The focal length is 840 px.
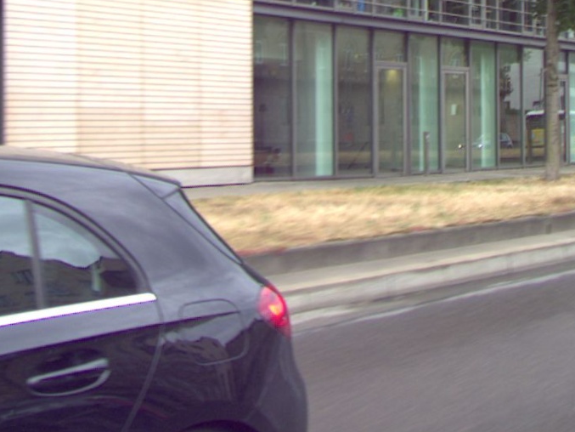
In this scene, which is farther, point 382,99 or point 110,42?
point 382,99

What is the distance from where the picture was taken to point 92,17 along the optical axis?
1580 centimetres

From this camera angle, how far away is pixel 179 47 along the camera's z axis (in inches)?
682

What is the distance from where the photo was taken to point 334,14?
20.8 metres

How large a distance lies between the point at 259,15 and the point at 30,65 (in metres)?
6.43

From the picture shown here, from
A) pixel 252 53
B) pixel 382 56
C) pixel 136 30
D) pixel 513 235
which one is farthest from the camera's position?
pixel 382 56

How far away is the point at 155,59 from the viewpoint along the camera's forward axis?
16.9m

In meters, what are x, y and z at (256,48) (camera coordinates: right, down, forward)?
(-0.79, -4.08, 21.12)

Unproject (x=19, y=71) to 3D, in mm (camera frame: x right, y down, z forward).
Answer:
(-4874, -2518, 14866)

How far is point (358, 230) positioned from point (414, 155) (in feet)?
57.8

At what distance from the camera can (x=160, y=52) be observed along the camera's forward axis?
55.7 ft

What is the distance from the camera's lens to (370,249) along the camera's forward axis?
782 centimetres

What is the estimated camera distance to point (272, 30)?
2140 centimetres

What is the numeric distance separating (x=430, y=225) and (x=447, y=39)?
57.5 ft

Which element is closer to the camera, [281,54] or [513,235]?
[513,235]

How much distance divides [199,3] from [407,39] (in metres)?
7.60

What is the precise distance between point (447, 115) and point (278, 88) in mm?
4957

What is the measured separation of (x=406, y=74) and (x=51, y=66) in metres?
11.0

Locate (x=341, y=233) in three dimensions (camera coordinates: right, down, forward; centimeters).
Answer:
(48, 15, 775)

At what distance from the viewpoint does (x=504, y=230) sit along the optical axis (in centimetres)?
939

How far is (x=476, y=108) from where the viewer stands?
88.8ft

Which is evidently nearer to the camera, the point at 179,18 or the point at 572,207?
the point at 572,207

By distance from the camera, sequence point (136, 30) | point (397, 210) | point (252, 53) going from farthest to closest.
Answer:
point (252, 53) → point (136, 30) → point (397, 210)
